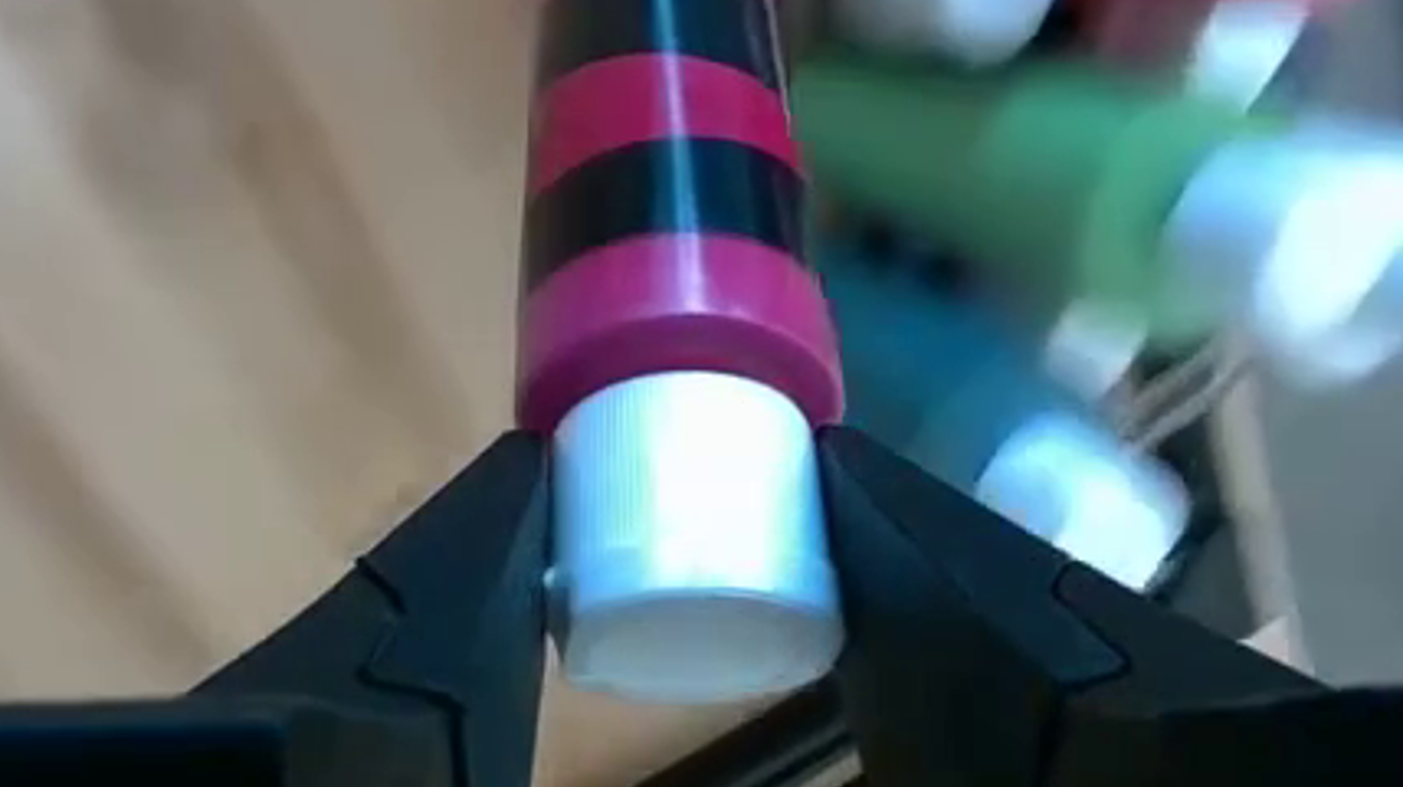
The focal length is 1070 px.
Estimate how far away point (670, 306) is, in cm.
10.1
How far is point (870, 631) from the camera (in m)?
0.092
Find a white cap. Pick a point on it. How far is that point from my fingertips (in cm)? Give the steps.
Where the fingertips would meet: at (704, 482), depth ≈ 10.9 cm
White cap: at (696, 588), depth ≈ 8.7 cm
Forward = object depth - fingertip depth = 8.7 - 10.9 = -2.2 cm
Right of the fingertips ≈ -0.3 cm
Down from the fingertips ≈ 0.5 cm
Straight-line distance = √(forward² + right² + down²) = √((-2.2)² + (-0.3)² + 0.5²) = 2.3 cm
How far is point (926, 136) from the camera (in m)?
0.230
